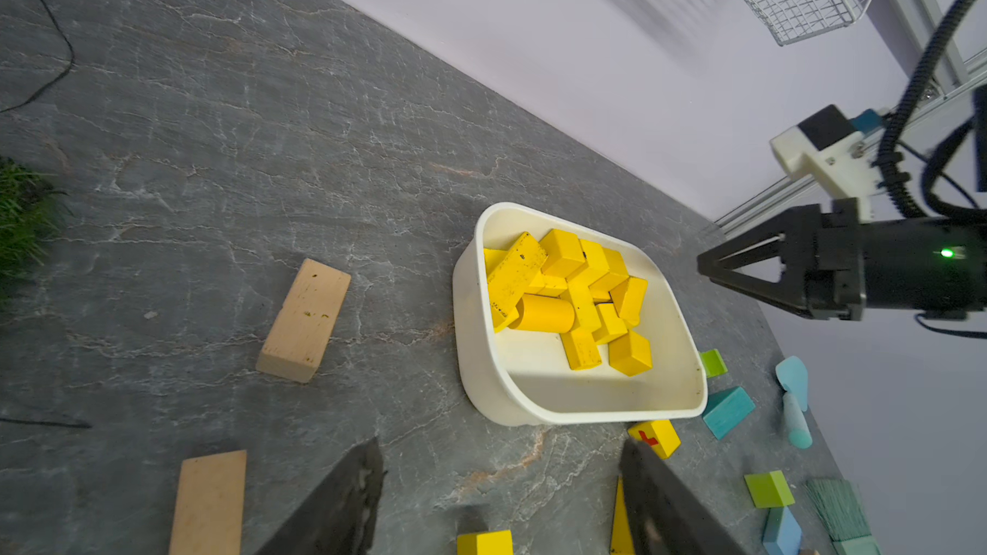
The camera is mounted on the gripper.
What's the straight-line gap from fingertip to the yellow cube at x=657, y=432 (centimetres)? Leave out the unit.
29.1
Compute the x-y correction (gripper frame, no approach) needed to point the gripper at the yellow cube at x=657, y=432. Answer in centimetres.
14.7 right, 19.1 down
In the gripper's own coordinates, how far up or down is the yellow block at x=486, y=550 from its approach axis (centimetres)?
14.3 down
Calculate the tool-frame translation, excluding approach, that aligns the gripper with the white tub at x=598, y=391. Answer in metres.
0.100 right, 0.176 down
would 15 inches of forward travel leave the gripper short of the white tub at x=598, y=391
no
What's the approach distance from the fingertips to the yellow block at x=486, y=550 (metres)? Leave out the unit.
0.052
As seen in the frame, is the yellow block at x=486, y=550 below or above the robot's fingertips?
below
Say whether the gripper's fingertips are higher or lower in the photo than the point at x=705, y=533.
higher
